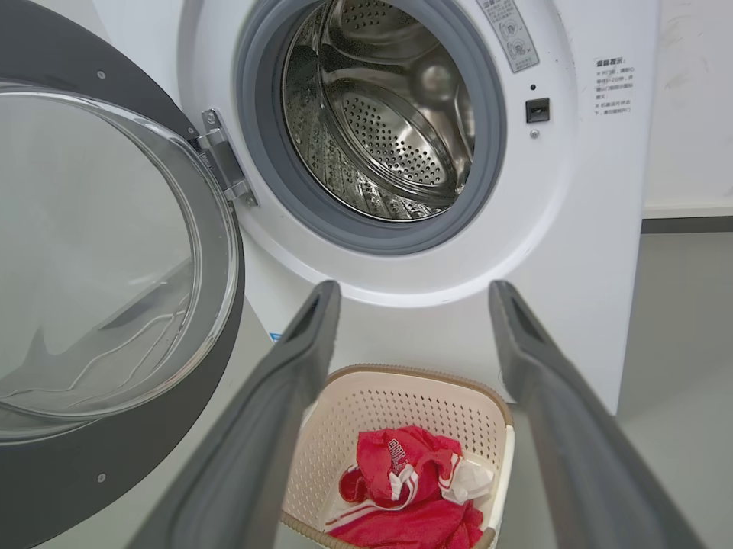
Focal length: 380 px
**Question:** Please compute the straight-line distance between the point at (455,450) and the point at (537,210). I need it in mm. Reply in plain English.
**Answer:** Best guess: 388 millimetres.

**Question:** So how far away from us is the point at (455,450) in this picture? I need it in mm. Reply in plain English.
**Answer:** Close to 575 millimetres.

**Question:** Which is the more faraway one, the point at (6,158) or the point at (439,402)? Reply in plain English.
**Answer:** The farther one is the point at (439,402).

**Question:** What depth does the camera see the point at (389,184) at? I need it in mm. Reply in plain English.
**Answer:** That's 830 millimetres.

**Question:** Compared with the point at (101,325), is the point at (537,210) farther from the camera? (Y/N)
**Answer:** N

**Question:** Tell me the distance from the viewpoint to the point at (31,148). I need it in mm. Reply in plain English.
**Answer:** About 400 millimetres from the camera.

